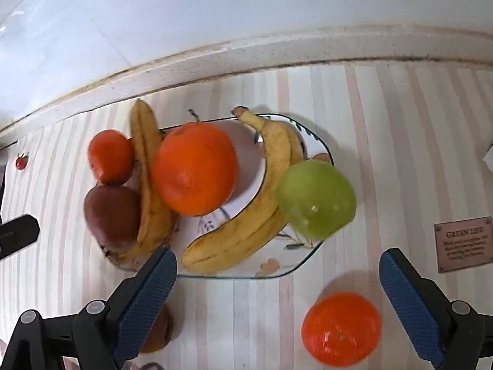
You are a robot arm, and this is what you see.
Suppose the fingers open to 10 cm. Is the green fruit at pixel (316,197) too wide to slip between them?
nope
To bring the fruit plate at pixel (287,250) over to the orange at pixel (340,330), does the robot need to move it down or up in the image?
down
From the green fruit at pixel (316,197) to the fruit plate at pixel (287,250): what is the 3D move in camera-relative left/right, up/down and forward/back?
left 1.7 cm, then down 5.0 cm, then forward 4.8 cm
